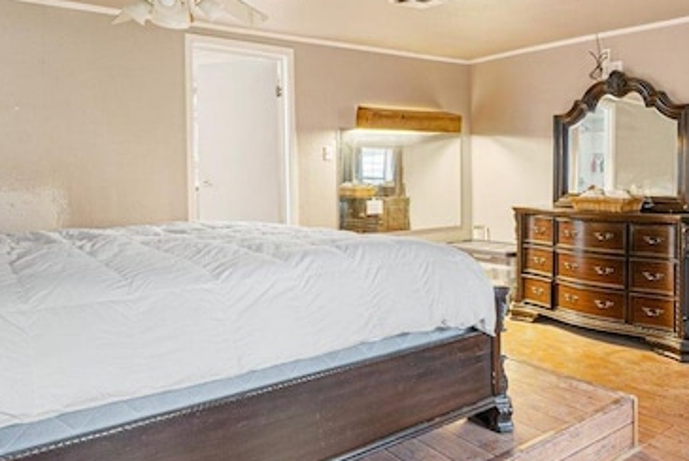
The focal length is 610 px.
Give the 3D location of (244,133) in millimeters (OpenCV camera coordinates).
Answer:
(-798, -800, 5016)

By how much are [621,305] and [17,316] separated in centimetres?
385

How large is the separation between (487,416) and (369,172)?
3.08m

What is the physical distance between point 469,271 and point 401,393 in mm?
580

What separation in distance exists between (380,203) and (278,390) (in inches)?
140

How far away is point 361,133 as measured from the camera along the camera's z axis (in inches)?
208

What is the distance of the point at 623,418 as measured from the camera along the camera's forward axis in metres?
2.75

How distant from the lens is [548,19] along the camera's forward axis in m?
4.21

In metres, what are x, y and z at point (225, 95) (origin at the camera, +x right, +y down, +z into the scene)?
(-0.96, -1.11, 5.04)

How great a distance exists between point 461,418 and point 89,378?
1.46 metres

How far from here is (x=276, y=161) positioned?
4.91 metres

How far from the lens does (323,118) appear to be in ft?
16.6

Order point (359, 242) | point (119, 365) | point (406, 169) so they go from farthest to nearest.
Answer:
point (406, 169), point (359, 242), point (119, 365)

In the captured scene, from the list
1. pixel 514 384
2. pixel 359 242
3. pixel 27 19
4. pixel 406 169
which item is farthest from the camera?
pixel 406 169

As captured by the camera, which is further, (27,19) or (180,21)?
(27,19)

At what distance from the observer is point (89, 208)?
161 inches

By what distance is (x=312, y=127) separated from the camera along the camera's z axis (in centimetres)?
499

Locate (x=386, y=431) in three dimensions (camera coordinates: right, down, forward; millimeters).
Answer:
(161, 737, 2290)

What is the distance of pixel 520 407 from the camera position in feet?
9.29

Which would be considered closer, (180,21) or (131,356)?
(131,356)

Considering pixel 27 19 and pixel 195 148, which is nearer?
pixel 27 19

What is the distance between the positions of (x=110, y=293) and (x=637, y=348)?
145 inches

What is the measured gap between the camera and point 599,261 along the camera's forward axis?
14.3ft
